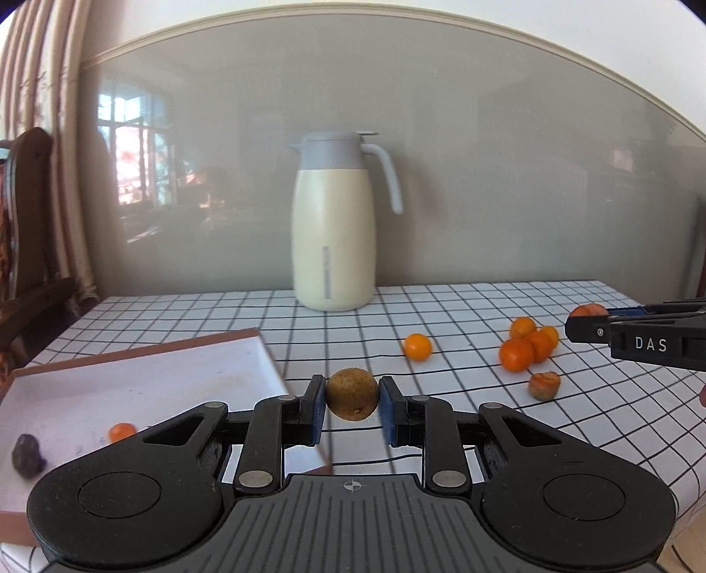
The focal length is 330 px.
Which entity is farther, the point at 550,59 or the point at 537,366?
the point at 550,59

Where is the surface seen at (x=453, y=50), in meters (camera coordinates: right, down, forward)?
(0.197, -0.501, 0.485)

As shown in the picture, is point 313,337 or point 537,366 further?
point 313,337

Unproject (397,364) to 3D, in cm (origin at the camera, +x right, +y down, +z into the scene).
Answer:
(5.1, 6.9, 37.7)

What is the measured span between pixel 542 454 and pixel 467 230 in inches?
24.32

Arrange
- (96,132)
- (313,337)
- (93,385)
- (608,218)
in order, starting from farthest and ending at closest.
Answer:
(608,218) → (96,132) → (313,337) → (93,385)

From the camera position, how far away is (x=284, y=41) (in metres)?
0.462

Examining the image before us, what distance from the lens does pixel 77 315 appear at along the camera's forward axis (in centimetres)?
55.5

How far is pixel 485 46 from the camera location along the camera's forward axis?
1.579ft

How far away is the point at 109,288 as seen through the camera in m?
0.603

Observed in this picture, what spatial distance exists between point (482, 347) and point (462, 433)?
34.5 cm

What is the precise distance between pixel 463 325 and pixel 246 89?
1.835ft

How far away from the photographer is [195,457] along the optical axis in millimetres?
64

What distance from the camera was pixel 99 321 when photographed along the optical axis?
0.462 m

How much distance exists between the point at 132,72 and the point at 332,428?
0.752m

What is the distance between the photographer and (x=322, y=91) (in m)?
0.508

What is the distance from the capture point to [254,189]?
1.857ft

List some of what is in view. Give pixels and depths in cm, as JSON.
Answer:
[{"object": "brown fruit", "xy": [352, 393], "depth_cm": 12.8}]
